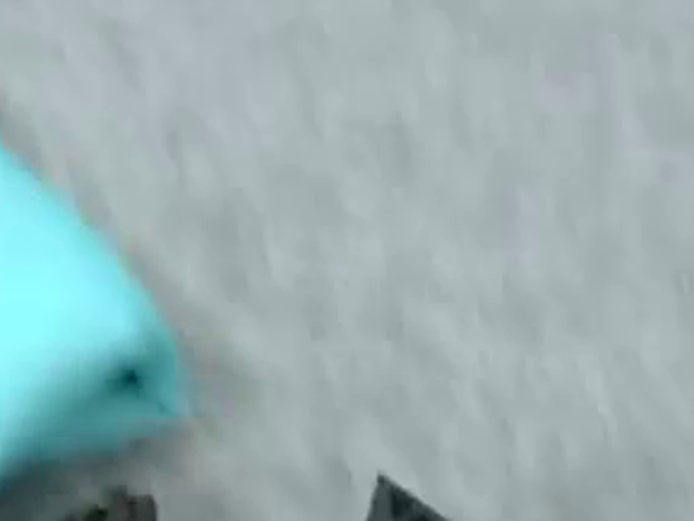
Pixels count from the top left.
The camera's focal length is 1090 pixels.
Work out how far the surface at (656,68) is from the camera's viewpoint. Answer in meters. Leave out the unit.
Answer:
0.320
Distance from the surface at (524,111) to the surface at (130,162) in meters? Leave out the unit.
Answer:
0.107
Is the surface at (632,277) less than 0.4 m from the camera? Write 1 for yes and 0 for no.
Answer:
1
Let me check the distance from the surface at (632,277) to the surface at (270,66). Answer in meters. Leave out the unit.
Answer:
0.109
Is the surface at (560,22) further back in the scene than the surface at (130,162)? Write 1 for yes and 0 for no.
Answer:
1
